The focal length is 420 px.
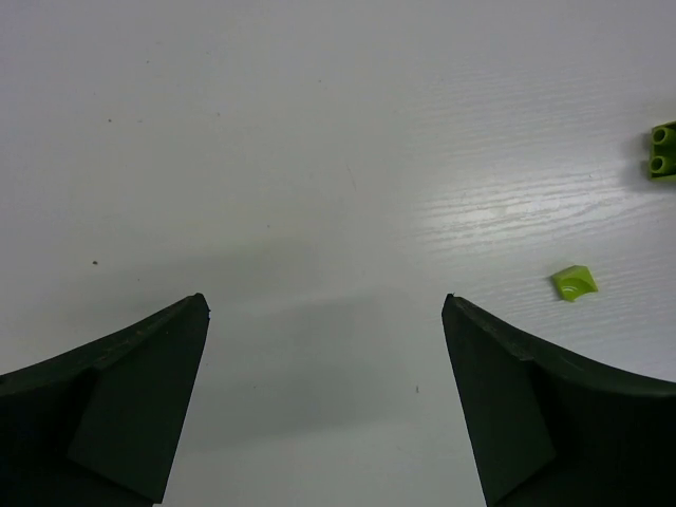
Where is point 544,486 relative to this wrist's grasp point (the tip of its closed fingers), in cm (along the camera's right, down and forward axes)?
(4.5, 2.6, -7.1)

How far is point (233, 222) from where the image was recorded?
0.253 m

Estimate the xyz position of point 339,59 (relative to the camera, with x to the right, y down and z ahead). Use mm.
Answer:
(-2, -117, 248)

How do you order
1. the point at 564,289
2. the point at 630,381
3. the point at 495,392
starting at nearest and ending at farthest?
the point at 630,381
the point at 495,392
the point at 564,289

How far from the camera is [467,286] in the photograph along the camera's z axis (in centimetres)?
24.4

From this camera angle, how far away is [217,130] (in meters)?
0.253

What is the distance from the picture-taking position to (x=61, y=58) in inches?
10.17

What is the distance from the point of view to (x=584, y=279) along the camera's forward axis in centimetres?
23.1

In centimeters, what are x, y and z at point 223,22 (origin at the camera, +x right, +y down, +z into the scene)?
(-7.3, -14.2, 25.2)

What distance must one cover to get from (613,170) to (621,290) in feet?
0.229

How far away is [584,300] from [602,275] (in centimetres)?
1.8

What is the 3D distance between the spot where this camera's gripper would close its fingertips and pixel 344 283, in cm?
10.0

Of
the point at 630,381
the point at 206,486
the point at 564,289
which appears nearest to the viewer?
the point at 630,381

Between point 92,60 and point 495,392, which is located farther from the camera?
point 92,60

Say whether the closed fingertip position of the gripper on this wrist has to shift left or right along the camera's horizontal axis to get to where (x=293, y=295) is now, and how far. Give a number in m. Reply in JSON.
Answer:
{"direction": "left", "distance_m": 0.023}

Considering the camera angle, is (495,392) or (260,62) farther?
(260,62)

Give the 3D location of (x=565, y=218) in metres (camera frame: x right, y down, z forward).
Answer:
(0.130, -0.021, 0.239)

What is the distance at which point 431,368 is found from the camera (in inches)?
9.67

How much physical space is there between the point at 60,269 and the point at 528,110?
304mm

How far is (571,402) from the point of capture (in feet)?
0.222

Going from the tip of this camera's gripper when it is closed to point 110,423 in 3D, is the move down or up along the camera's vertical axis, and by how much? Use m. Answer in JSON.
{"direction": "down", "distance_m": 0.018}

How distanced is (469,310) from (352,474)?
17.4cm

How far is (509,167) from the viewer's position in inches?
9.49

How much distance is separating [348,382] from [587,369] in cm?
18.4

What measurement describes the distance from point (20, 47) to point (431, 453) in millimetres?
358

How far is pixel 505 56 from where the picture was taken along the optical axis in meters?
0.241

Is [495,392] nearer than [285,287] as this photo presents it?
Yes
